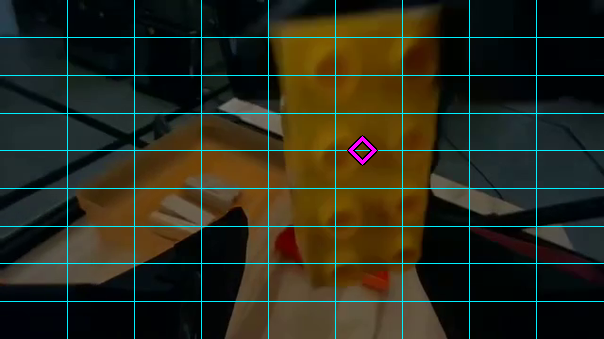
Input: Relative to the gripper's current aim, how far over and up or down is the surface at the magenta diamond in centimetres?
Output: Right by 0.3 cm / up by 3.7 cm.
